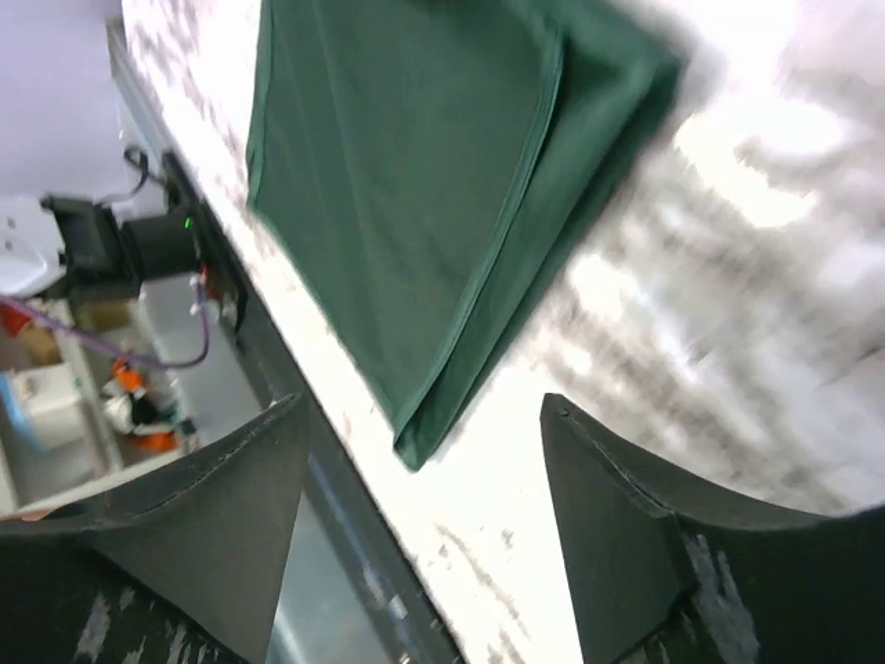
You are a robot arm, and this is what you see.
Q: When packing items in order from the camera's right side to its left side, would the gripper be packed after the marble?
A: Yes.
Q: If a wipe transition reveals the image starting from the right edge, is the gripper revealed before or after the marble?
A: After.
